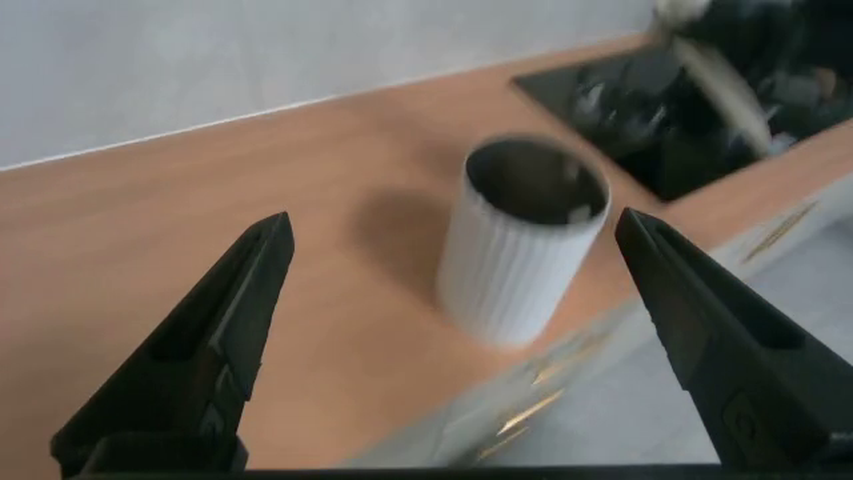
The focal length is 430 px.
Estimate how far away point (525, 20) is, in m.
0.93
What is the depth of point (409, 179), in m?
0.71
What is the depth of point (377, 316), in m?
0.53
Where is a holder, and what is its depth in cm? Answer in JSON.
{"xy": [519, 254], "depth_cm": 38.2}
